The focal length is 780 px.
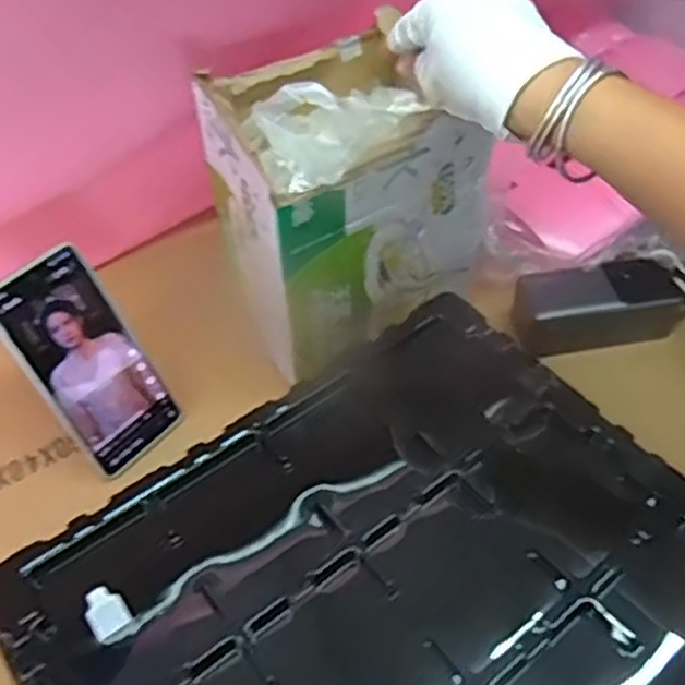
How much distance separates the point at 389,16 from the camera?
1.961ft

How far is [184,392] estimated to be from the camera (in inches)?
30.78

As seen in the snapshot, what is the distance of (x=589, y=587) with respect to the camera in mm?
443

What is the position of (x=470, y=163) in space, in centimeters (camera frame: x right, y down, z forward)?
(9.5, -13.2, 56.7)

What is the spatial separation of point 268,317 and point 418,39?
28.9 centimetres

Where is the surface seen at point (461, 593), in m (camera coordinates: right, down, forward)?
(0.087, 0.182, 0.575)

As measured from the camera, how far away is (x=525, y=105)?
41.7 cm

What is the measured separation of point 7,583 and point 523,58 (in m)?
0.425

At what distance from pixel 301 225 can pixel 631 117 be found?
0.212 meters

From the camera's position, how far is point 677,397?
64.1 cm

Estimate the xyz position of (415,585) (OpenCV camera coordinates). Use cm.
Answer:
(5.3, 17.6, 57.7)

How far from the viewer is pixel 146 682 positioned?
44.8cm

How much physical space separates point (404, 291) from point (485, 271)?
0.383 ft

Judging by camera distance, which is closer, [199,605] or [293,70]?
[199,605]

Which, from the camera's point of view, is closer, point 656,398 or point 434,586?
point 434,586

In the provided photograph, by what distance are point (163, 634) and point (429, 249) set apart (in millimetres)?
330

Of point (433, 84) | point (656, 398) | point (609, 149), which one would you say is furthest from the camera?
point (656, 398)

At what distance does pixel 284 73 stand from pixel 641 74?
18.26 inches

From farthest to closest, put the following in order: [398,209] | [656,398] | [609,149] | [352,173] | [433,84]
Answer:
[656,398] > [398,209] > [352,173] > [433,84] > [609,149]

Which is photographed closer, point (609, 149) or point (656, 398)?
point (609, 149)

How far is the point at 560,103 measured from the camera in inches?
16.49

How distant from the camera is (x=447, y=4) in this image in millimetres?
436

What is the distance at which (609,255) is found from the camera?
0.661m
